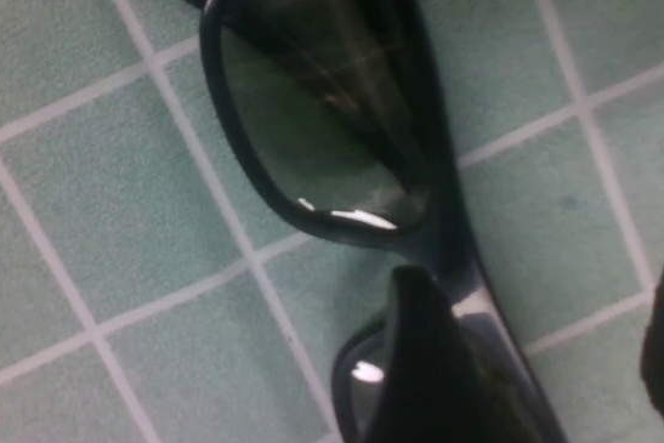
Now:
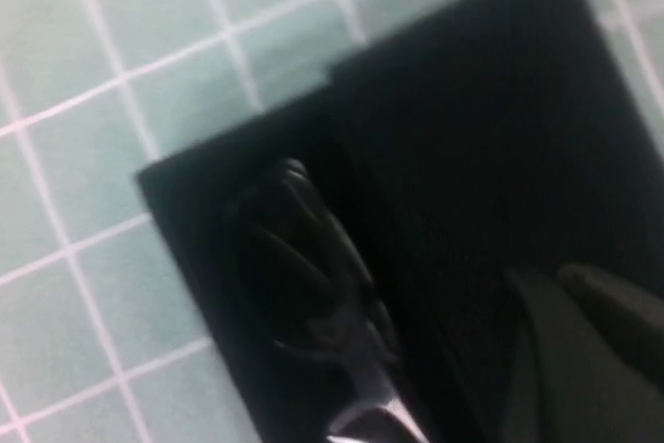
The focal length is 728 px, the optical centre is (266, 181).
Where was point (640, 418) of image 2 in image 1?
on the gripper
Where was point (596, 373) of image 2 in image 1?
on the gripper
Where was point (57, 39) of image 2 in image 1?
out of view
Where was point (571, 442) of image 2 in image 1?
on the gripper
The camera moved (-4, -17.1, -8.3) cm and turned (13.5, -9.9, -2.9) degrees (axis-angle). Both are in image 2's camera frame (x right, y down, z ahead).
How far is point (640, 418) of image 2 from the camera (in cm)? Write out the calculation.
Same point in image 1: it moves with the camera, so can't triangulate
Estimated depth ≈ 7.3 cm
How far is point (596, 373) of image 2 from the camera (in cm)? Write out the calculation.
Same point in image 1: it moves with the camera, so can't triangulate
Estimated depth ≈ 8.2 cm
